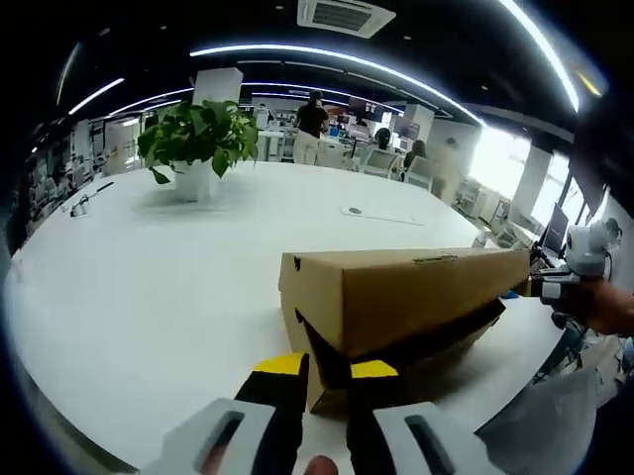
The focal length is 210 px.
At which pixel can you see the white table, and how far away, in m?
(178, 287), 0.261 m

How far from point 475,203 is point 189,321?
187.66 inches

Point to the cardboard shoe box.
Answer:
(416, 296)

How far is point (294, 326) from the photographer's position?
7.23 inches

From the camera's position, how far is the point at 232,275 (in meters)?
0.309

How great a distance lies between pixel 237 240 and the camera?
1.266 ft

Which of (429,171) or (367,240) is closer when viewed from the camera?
(367,240)

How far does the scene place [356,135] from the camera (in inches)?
110.10

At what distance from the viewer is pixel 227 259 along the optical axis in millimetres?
336

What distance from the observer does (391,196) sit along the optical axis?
0.835 meters

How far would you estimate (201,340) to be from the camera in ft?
0.679

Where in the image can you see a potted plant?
(198, 144)

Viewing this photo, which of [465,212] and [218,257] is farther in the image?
[465,212]

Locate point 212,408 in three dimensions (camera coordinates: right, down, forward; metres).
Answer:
(-0.040, 0.053, 0.051)

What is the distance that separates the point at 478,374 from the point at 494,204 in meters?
4.653

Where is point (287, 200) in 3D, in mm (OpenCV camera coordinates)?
(-112, -164, 586)

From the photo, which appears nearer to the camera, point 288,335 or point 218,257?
point 288,335

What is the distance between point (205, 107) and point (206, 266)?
14.48 inches

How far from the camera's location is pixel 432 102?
3.571 meters

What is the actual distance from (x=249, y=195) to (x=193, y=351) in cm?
49.0
